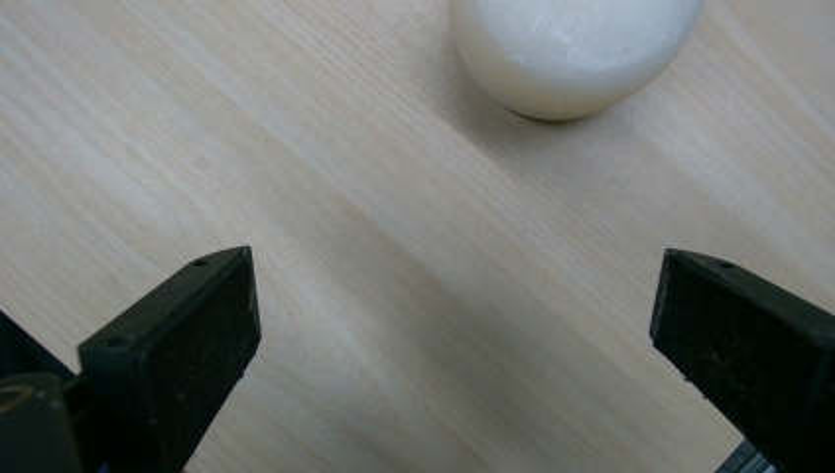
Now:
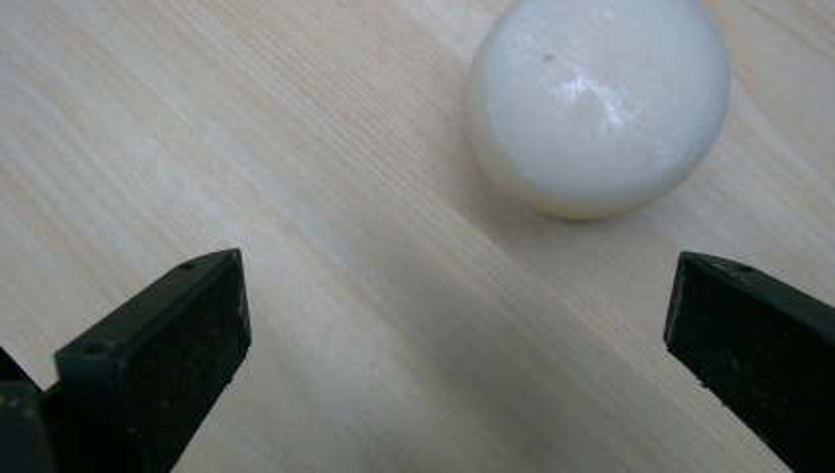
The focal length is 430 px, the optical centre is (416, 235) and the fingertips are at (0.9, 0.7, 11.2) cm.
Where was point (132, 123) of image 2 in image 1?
[93, 30]
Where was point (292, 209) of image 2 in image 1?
[273, 121]
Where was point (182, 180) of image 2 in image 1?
[152, 92]
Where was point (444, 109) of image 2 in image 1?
[426, 15]
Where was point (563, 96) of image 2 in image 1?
out of view
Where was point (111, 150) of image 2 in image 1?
[70, 61]
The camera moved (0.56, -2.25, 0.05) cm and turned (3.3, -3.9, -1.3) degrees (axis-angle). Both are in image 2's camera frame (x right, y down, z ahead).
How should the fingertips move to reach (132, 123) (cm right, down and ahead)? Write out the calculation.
In image 1: (93, 30)
Lens distortion: small
Without the rotation = (93, 30) rotated by (-3.3, 3.9, 1.3) degrees = (148, 62)
Parallax in y = 62 − 123 = -61 px
Pixels from centre = 62 − 235 = -173 px
Depth = (focal length × move down − pixels from centre × move ahead) ÷ parallax = (430 × (-2.25) − (-173) × 0.05) ÷ (-61) = (-967.5 − (-8.65)) ÷ (-61) = -958.85 ÷ (-61) = 15.7 cm
Right of the camera ≈ -10.5 cm
Down from the camera ≈ -4.2 cm
Offset = (right, down, depth) − fingertips = (-10.5, -4.2, 15.7) − (0.9, 0.7, 11.2) = (-11.4, -4.9, 4.5) cm
Between the fingers? no
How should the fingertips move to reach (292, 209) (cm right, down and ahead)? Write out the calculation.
In image 1: (273, 121)
Lens distortion: small
Without the rotation = (273, 121) rotated by (-3.3, 3.9, 1.3) degrees = (309, 146)
Parallax in y = 146 − 209 = -63 px
Pixels from centre = 146 − 235 = -89 px
Depth = (focal length × move down − pixels from centre × move ahead) ÷ parallax = (430 × (-2.25) − (-89) × 0.05) ÷ (-63) = (-967.5 − (-4.45)) ÷ (-63) = -963.05 ÷ (-63) = 15.3 cm
Right of the camera = (x − centre x) × depth ÷ focal length = (292 − 416) × 15.3 ÷ 430 = -4.4 cm
Down from the camera = (y − centre y) × depth ÷ focal length = (209 − 235) × 15.3 ÷ 430 = -0.9 cm
Offset = (right, down, depth) − fingertips = (-4.4, -0.9, 15.3) − (0.9, 0.7, 11.2) = (-5.3, -1.6, 4.1) cm
Between the fingers? no
